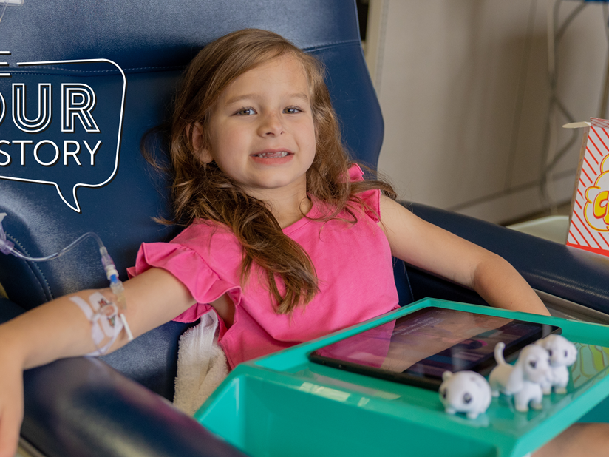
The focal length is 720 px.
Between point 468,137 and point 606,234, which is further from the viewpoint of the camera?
point 468,137

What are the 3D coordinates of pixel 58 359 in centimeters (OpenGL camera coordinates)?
(-21, -11, -62)

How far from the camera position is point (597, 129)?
1108mm

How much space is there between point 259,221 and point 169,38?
0.28 m

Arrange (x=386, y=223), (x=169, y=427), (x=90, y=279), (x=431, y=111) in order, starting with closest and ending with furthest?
(x=169, y=427) < (x=90, y=279) < (x=386, y=223) < (x=431, y=111)

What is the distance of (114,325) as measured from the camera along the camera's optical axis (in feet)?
2.20

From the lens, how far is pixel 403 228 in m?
1.05

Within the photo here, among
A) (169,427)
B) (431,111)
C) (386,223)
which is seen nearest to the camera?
(169,427)

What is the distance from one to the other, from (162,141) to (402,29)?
4.37 ft

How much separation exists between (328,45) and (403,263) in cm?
37

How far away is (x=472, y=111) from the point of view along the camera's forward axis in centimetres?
249

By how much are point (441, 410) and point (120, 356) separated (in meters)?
0.40

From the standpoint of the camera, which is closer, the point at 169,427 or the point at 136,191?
the point at 169,427

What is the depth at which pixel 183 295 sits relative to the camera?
0.80 meters

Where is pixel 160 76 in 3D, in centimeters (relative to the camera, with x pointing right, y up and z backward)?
(-20, 21, -97)

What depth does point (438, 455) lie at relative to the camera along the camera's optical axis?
0.54 metres

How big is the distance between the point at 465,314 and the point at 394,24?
55.7 inches

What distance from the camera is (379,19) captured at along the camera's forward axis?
202cm

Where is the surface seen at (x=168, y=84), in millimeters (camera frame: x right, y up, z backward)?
(-187, 197, -975)

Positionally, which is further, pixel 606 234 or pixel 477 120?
pixel 477 120

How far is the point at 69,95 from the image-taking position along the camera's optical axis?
0.87 meters

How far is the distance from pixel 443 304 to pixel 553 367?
11.3 inches

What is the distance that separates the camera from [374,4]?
2018mm
